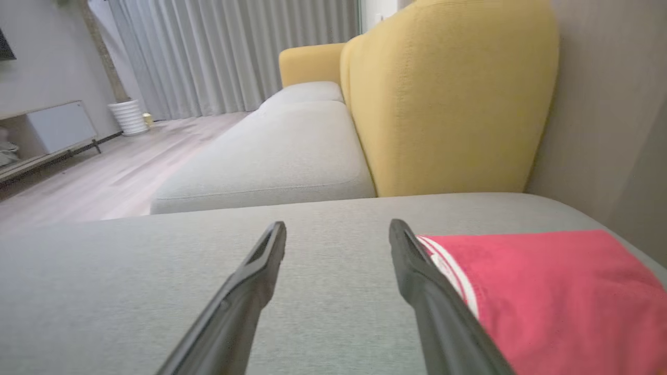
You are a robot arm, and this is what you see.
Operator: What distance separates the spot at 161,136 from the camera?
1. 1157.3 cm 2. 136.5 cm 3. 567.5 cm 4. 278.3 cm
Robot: 4
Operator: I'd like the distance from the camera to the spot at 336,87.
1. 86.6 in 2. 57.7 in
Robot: 1
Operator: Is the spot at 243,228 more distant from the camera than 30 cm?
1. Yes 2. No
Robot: 1
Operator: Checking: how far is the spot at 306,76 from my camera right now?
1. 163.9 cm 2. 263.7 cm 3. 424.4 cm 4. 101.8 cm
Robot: 2
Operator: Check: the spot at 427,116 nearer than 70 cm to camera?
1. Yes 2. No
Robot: 1
